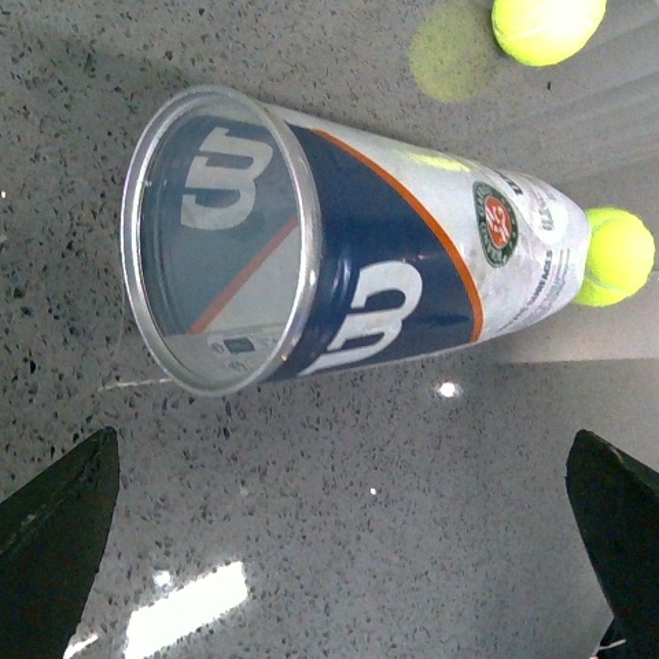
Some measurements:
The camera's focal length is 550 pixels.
how should u move the fingers to reach the ball at pixel (540, 33) (side, height, depth)
Options: 14.7 cm left; 6.4 cm down; 30.5 cm forward | 14.7 cm right; 6.4 cm down; 30.5 cm forward | 14.7 cm right; 6.4 cm up; 30.5 cm forward | 14.7 cm left; 6.4 cm up; 30.5 cm forward
-> 14.7 cm right; 6.4 cm up; 30.5 cm forward
